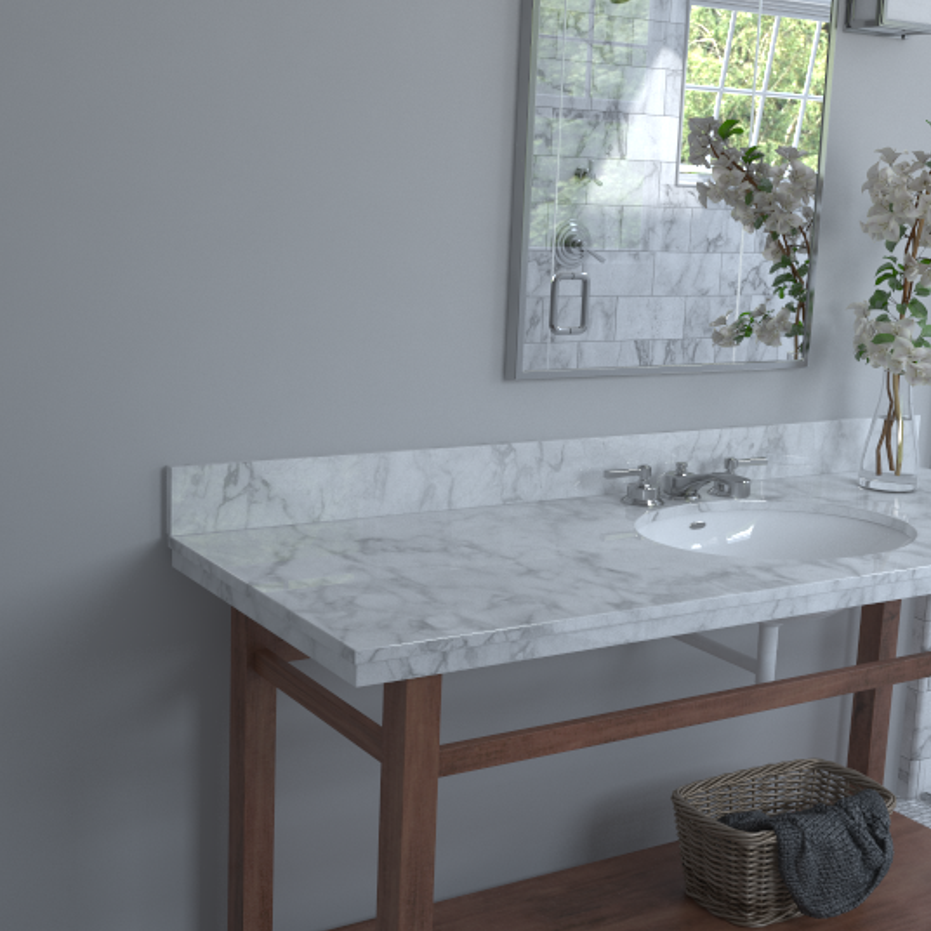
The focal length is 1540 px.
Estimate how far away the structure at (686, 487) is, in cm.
283.9
